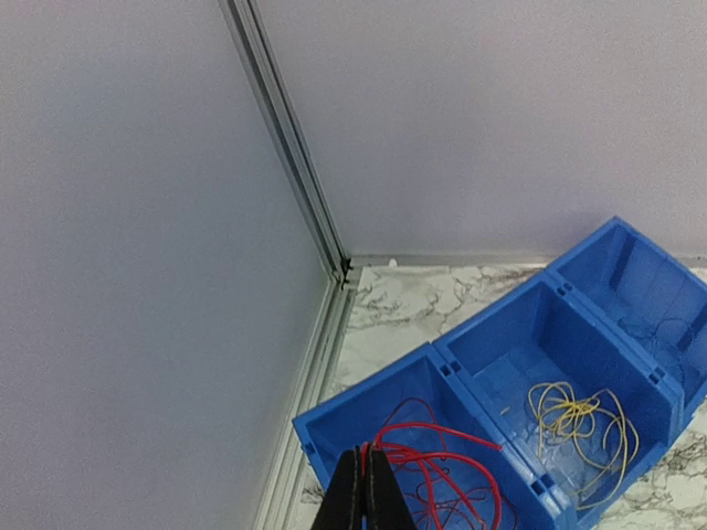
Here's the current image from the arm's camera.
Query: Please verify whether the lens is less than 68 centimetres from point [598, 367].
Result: yes
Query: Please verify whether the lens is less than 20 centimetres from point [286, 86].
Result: no
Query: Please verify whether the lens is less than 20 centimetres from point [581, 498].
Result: no
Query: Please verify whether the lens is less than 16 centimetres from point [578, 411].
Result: no
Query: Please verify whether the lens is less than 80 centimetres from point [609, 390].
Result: yes
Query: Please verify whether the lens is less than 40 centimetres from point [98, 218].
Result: yes
